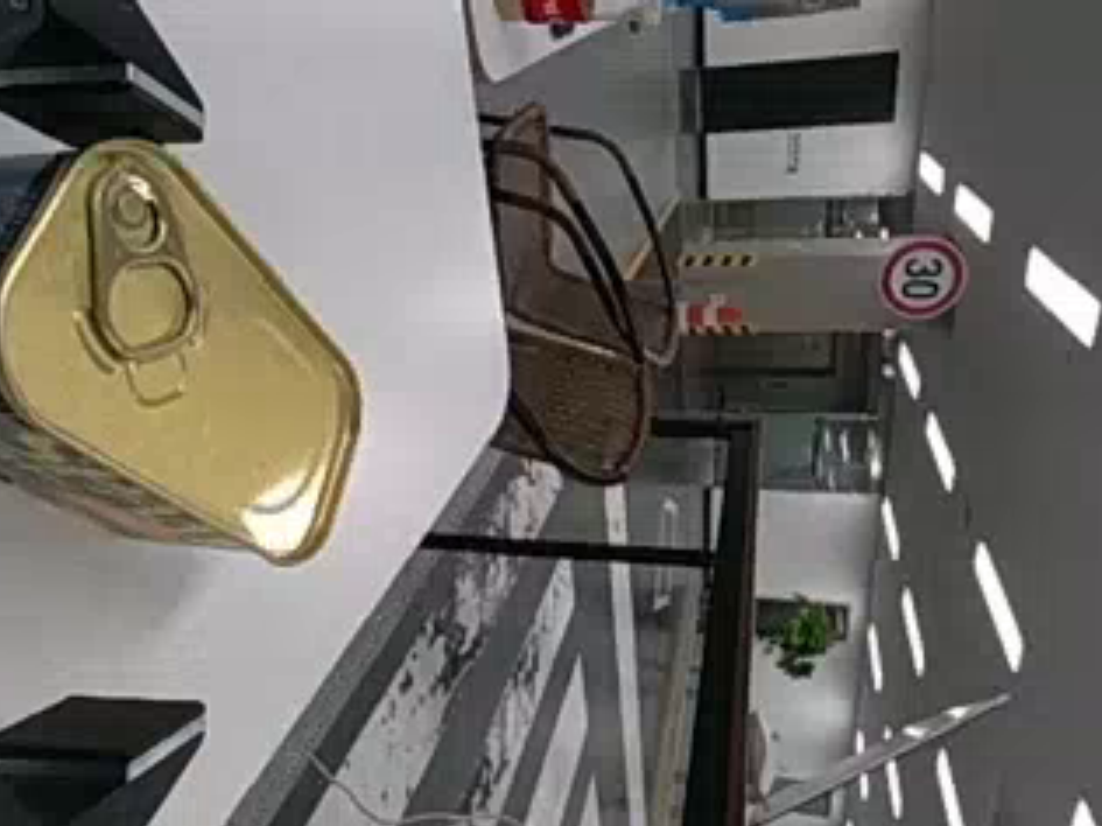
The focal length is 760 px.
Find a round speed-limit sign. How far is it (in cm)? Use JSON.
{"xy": [921, 288], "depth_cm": 416.9}
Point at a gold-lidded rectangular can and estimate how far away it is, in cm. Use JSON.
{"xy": [148, 386], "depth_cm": 14.2}
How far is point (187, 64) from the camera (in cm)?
20.8
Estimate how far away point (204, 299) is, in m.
0.156
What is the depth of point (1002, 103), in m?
5.435
